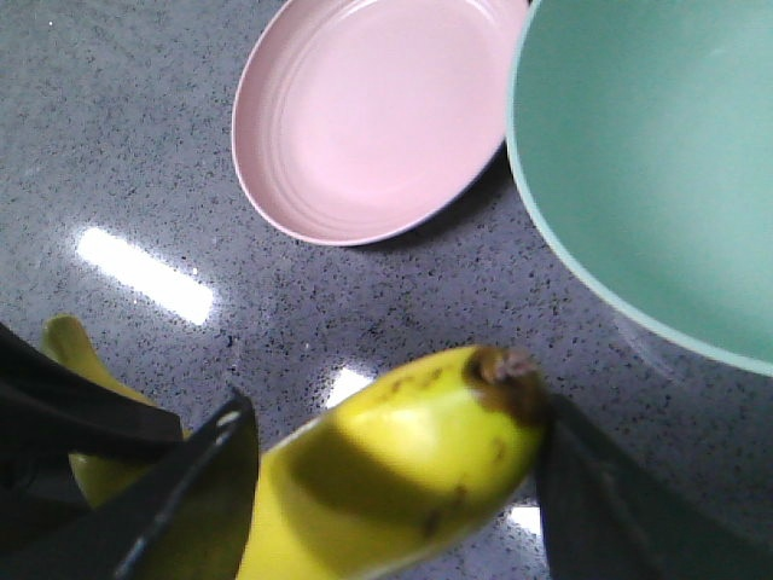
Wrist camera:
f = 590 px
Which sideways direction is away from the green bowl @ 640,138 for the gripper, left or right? Left
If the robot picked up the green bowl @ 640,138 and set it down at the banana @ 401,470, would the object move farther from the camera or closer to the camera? Closer
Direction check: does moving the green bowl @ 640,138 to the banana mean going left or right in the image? Left
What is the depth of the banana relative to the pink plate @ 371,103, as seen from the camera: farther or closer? Closer
